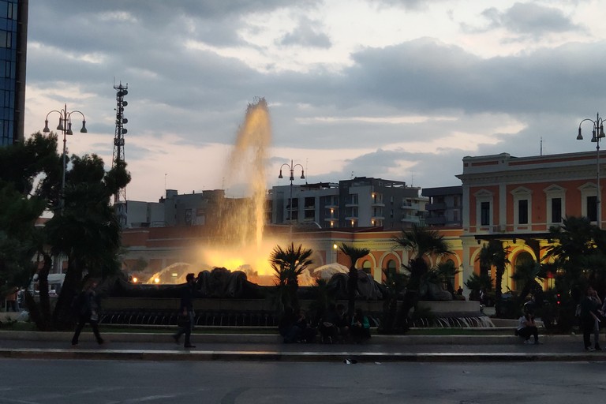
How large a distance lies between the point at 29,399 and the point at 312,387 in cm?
380

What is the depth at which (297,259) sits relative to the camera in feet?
76.3

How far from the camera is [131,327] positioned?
85.9ft

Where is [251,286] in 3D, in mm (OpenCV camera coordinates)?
(-1468, 2387, 26672)

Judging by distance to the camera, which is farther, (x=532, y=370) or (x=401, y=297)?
(x=401, y=297)

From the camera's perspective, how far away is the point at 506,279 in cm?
6625

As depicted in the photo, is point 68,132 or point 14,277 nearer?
point 14,277

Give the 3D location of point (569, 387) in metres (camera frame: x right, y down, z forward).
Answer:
(3.73, 2.59, 13.15)

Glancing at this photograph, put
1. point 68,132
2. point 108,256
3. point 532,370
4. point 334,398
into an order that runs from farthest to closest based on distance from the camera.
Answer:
point 68,132 > point 108,256 > point 532,370 > point 334,398

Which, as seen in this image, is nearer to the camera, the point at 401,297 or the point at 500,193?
the point at 401,297

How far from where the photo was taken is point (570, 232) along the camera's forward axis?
27.6 meters

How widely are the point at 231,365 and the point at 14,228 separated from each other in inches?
940

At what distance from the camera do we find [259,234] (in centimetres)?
4422

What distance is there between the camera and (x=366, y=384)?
13.3 m

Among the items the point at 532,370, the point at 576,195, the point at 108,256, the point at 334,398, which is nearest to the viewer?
the point at 334,398

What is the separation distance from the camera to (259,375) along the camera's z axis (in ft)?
47.1

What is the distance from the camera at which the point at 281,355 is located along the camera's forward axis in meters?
17.8

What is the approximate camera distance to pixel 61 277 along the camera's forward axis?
55.3 meters

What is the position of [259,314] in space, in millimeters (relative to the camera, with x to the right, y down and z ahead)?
(-1230, 3159, 26375)

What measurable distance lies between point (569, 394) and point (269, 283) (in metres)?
23.4

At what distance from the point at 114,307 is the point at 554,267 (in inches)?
507

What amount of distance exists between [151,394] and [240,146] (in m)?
31.9

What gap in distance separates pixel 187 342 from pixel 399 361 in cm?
444
